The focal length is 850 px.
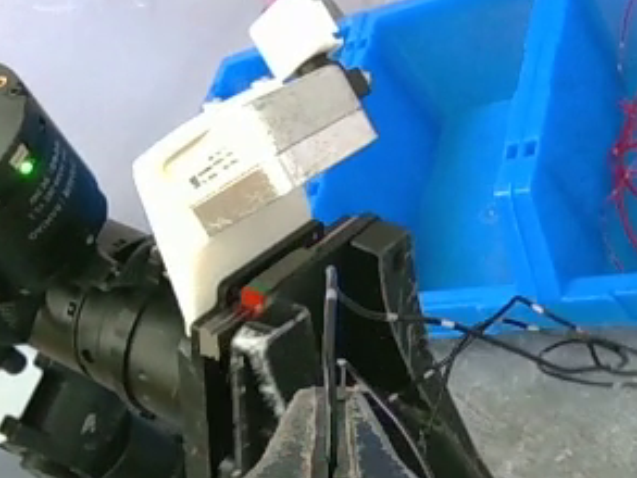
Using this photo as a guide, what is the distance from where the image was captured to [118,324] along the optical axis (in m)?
0.28

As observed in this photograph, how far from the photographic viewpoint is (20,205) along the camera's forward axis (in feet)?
0.82

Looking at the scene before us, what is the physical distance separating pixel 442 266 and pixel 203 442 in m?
0.39

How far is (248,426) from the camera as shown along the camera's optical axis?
245 mm

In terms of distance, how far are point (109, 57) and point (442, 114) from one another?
1.070ft

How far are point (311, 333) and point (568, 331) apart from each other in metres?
0.33

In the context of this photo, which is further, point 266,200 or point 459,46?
point 459,46

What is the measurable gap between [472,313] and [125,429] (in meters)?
0.26

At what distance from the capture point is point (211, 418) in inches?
9.66

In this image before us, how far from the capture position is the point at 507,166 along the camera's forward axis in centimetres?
47.6

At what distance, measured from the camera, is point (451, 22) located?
0.62m

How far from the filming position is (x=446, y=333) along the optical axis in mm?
547

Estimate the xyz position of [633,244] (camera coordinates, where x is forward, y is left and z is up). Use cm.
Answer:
(52.7, -19.7, -0.4)

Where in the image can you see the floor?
(564, 444)

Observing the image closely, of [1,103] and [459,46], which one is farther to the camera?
[459,46]

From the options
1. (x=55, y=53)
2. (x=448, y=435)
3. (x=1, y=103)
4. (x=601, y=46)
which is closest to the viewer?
(x=1, y=103)

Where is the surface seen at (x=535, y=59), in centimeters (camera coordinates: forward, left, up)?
(51.4, -13.0, 10.7)

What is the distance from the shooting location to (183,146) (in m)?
0.23
